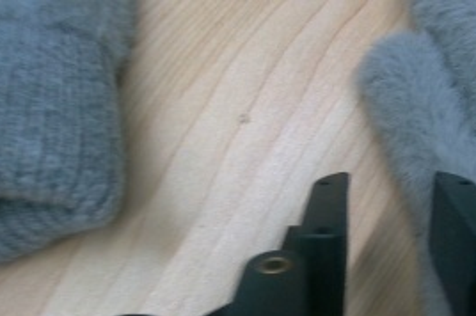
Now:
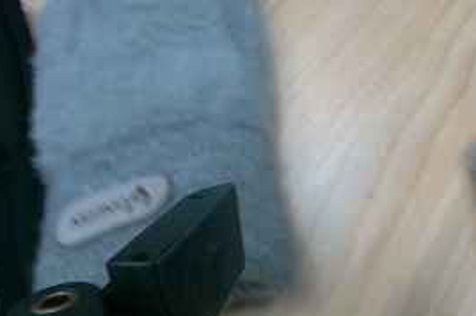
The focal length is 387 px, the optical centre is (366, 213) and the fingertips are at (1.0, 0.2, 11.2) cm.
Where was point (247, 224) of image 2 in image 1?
[32, 131]
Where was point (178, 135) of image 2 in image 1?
out of view
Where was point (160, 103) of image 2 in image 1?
out of view
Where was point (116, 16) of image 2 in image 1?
out of view
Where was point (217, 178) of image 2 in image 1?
[1, 78]
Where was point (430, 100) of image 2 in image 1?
[322, 15]
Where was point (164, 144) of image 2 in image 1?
out of view
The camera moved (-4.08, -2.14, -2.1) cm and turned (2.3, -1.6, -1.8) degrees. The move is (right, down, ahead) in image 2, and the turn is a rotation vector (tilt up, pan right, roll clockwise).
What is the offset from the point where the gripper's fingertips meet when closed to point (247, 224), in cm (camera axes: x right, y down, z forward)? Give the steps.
Same point in image 1: (32, 131)
Lens distortion: small
Without the rotation = (32, 131) rotated by (-2.3, 1.6, 1.8) degrees = (55, 139)
Shift in x = 55 - 247 = -192 px
Pixels from centre = 55 - 366 = -311 px
Depth = (focal length * move right - pixels from centre * move ahead) / shift = (387 * (-4.08) - (-311) * (-2.1)) / (-192) = (-1578.96 - 653.1) / (-192) = -2232.06 / (-192) = 11.6 cm
Right of the camera = (x - centre x) * depth / focal length = (247 - 366) * 11.6 / 387 = -3.6 cm
Down from the camera = (y - centre y) * depth / focal length = (224 - 213) * 11.6 / 387 = 0.3 cm
Offset = (right, down, depth) - fingertips = (-3.6, 0.3, 11.6) - (1.0, 0.2, 11.2) = (-4.6, 0.1, 0.4) cm
Between the fingers? maybe
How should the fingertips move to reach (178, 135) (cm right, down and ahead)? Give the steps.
Same point in image 1: out of view, so can't triangulate
Estimated depth ~ 13.1 cm
Right of the camera = (x - centre x) * depth / focal length = (178 - 366) * 13.1 / 387 = -6.4 cm
Down from the camera = (y - centre y) * depth / focal length = (135 - 213) * 13.1 / 387 = -2.6 cm
Offset = (right, down, depth) - fingertips = (-6.4, -2.6, 13.1) - (1.0, 0.2, 11.2) = (-7.4, -2.8, 1.9) cm
Between the fingers? no
